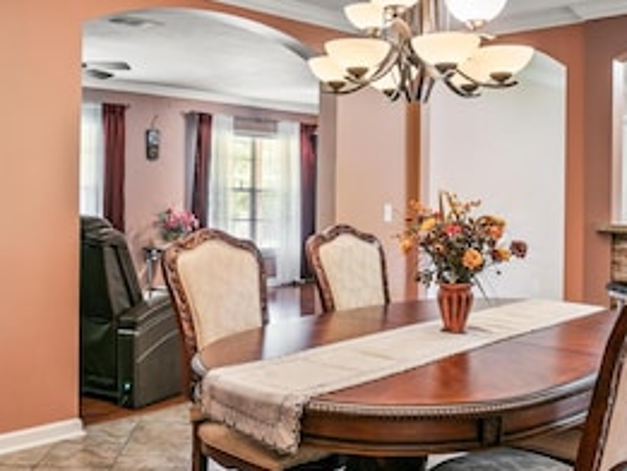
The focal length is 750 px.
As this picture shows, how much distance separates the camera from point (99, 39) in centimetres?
573

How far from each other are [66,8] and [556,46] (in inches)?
123

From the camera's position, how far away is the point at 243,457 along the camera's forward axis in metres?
2.28

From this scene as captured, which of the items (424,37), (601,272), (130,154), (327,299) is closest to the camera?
(424,37)

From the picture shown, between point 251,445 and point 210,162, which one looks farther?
point 210,162

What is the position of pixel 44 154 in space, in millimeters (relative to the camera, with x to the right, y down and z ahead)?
(-1309, -392, 3518)

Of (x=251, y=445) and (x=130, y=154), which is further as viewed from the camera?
(x=130, y=154)

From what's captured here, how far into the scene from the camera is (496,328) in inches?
108

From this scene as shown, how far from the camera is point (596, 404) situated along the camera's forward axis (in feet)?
5.36

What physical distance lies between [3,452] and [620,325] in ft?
9.51

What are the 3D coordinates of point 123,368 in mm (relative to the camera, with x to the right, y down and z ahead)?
(-1103, 765, 4268)

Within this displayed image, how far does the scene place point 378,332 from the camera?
2620 millimetres

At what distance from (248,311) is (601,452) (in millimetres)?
1526

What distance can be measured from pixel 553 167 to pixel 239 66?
9.73 ft

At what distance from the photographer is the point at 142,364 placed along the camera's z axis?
4255mm

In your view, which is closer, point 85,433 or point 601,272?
point 85,433

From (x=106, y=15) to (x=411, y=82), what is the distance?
1.78 meters

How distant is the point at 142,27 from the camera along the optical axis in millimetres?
5266

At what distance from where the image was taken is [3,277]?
11.2ft

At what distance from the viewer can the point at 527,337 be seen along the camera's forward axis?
2.58 meters

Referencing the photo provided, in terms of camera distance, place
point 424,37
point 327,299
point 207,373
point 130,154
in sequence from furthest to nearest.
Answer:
1. point 130,154
2. point 327,299
3. point 424,37
4. point 207,373

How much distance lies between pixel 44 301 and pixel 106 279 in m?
0.77

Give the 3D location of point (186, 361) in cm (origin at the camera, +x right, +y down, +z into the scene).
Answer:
(-45, 44, 261)
